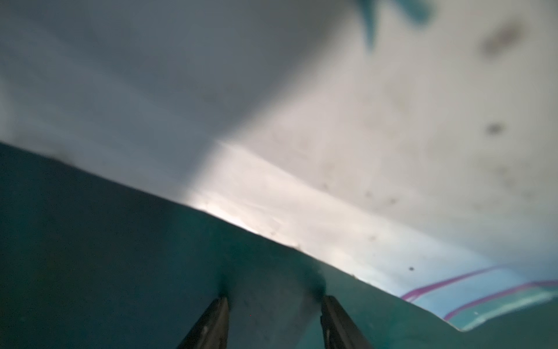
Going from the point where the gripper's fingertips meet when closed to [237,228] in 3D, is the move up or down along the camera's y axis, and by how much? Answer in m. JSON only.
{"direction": "up", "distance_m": 0.032}

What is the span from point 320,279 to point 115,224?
9.1 centimetres

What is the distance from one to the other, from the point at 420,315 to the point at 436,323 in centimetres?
1.2

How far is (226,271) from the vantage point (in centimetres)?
8.8

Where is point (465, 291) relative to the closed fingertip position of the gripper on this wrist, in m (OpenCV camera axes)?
(0.096, 0.002, 0.003)

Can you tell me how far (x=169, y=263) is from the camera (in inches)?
3.38

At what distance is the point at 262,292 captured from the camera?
9.3cm

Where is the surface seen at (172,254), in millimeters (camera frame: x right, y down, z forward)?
(-45, 29, 85)

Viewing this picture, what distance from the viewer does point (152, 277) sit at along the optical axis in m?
0.087

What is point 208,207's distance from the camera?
3.11 inches

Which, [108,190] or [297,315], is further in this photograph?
[297,315]

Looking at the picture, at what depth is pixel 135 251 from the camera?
83 mm

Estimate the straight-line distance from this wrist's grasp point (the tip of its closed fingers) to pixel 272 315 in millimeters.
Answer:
12

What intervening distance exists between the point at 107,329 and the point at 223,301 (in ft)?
0.202

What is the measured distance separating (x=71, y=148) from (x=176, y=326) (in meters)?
0.086

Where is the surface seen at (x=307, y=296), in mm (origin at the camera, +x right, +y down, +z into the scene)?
(15, 52, 95)

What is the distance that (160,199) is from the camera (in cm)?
7.7

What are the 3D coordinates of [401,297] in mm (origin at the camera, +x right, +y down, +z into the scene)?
(63, 54, 98)

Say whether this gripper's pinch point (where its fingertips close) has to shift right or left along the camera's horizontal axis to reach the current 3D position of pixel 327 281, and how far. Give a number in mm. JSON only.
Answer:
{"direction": "right", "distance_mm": 25}

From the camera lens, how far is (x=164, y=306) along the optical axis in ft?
0.303

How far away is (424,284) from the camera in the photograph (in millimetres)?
96

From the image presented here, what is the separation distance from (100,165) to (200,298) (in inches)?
2.66
